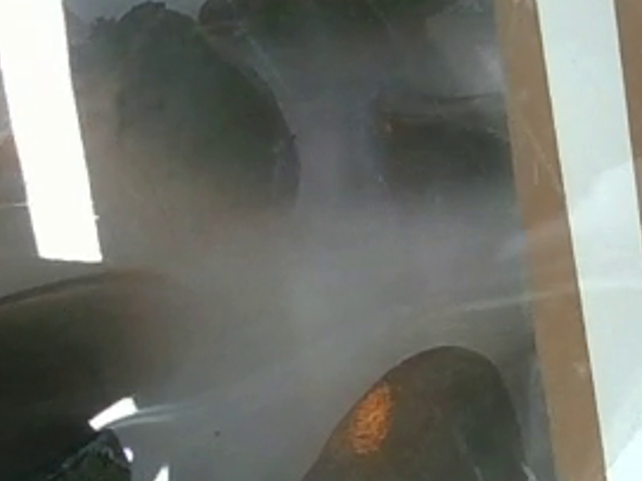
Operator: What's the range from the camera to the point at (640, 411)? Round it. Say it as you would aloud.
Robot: twenty-five centimetres
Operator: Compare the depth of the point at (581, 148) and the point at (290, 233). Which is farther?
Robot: the point at (581, 148)
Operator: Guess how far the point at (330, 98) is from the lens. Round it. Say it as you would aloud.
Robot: seventeen centimetres
